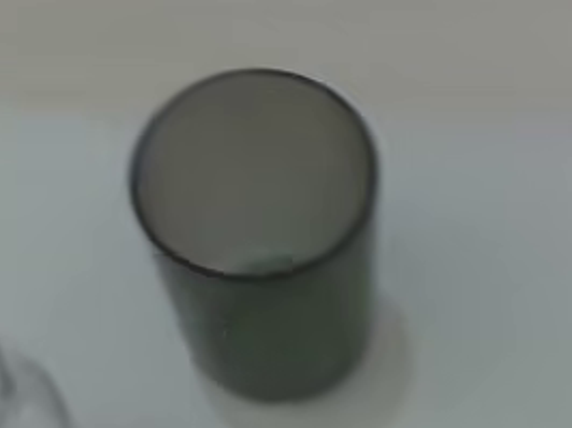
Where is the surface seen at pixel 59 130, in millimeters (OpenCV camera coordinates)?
(-89, -33, 504)

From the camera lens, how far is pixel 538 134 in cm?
49.6

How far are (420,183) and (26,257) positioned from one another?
14.7cm

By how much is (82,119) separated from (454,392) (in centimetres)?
18.0

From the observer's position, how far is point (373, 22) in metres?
0.530

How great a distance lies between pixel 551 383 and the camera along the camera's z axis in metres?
0.438

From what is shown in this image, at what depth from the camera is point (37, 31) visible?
0.533 meters

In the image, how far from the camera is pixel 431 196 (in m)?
0.481

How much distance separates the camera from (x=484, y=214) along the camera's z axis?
0.476m

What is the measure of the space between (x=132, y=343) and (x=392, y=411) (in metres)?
0.093

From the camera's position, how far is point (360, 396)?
0.436 metres

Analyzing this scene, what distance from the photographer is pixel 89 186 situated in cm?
48.8

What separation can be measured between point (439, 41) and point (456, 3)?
0.022m

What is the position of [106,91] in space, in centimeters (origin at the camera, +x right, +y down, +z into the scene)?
(-7.1, -4.9, 51.4)
